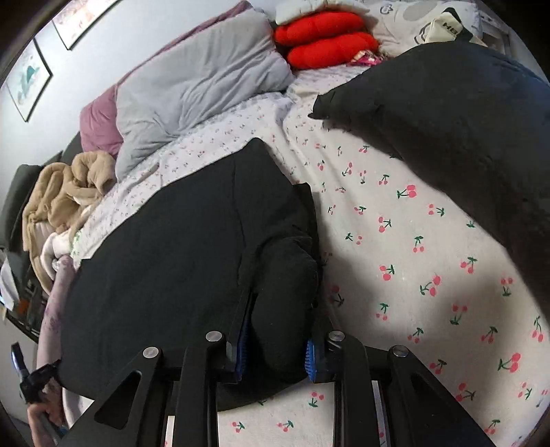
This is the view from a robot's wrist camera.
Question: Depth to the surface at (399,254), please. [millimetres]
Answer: About 142mm

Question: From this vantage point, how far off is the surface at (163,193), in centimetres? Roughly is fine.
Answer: About 35cm

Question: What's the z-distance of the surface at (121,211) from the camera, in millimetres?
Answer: About 459mm

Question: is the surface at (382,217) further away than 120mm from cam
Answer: Yes

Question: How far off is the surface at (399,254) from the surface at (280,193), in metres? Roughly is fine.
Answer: About 0.13m

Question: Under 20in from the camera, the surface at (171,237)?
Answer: Yes

